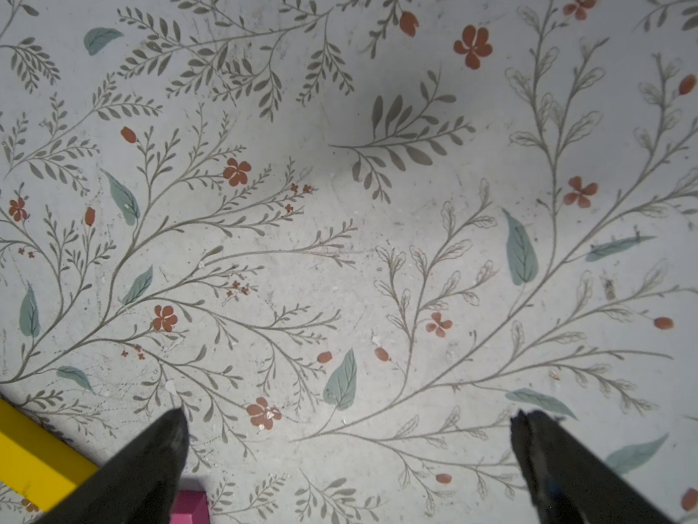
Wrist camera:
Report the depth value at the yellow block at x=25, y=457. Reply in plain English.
Around 199 mm.
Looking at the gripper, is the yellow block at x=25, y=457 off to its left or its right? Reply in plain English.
I'm going with left.
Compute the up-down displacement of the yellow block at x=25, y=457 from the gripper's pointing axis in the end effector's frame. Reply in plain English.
Offset is 109 mm down.
